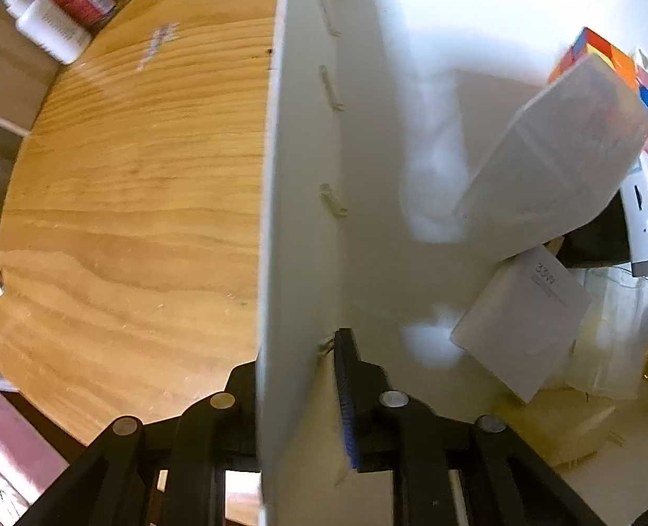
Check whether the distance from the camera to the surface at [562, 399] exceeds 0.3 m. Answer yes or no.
No
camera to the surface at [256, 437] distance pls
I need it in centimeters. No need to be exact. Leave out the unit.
7
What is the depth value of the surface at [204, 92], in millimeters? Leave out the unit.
182
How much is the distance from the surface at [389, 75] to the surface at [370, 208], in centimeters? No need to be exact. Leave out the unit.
8
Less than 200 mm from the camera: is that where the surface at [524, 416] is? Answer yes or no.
Yes
